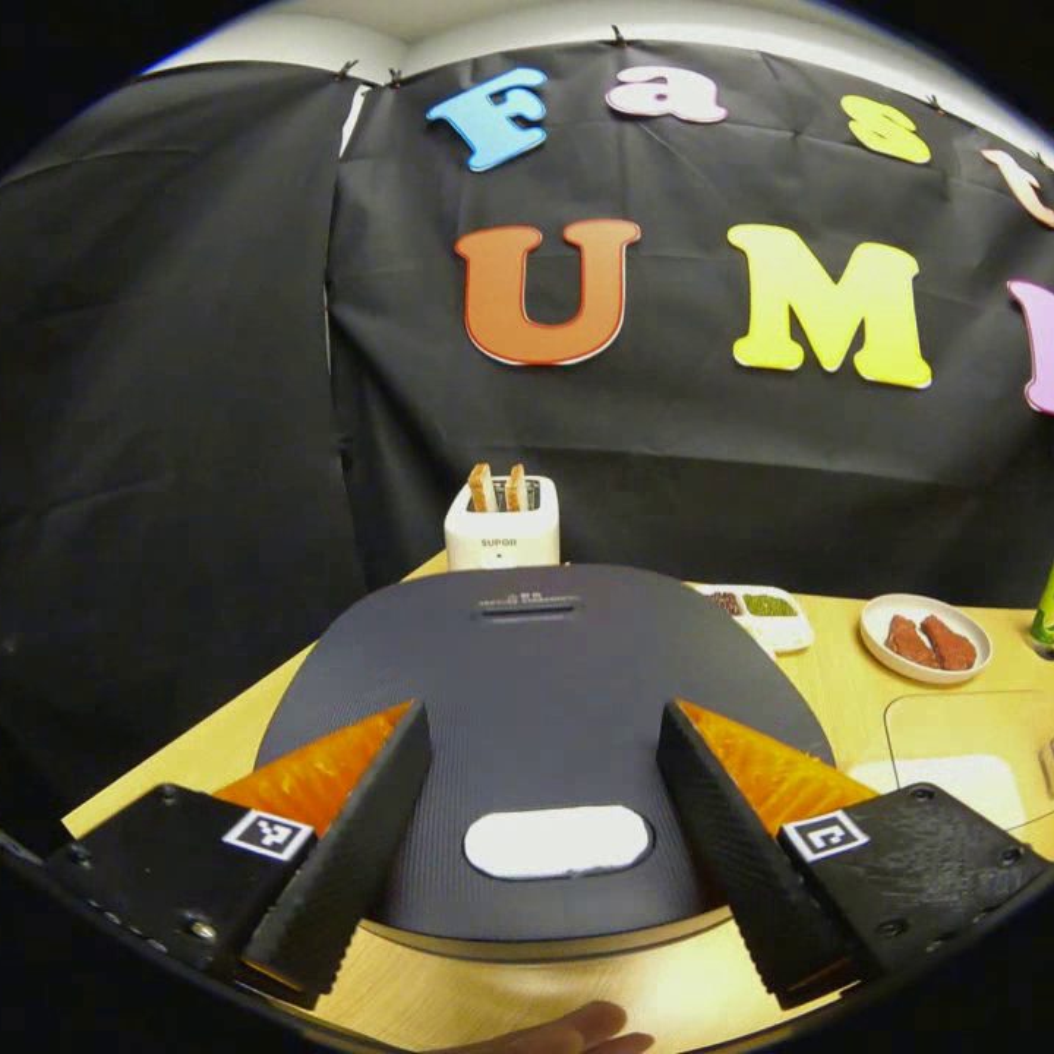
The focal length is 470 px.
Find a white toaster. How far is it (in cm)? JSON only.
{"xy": [501, 530], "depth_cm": 45.5}
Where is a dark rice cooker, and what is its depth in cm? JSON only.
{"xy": [535, 674], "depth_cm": 18.4}
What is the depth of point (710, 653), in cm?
19.3
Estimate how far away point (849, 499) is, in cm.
63.0
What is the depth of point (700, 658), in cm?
19.1
